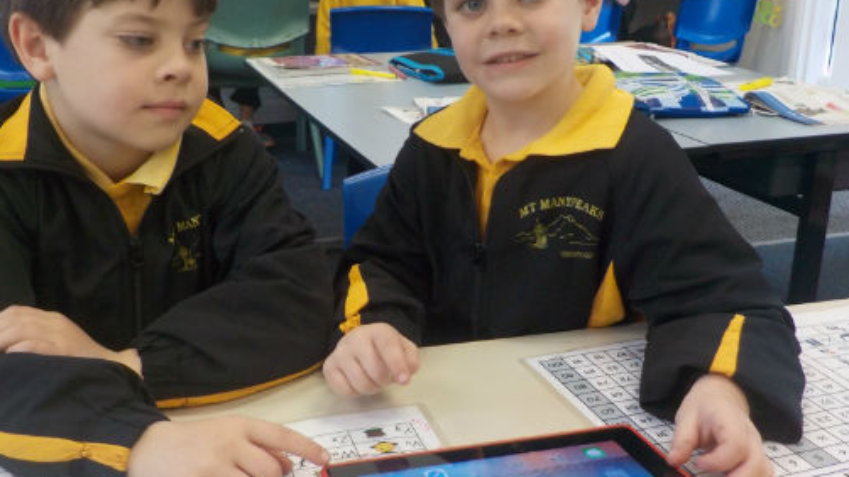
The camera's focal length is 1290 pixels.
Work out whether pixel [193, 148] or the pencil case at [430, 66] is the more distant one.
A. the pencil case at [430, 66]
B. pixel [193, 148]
A
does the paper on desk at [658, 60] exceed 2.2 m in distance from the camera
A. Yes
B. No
A
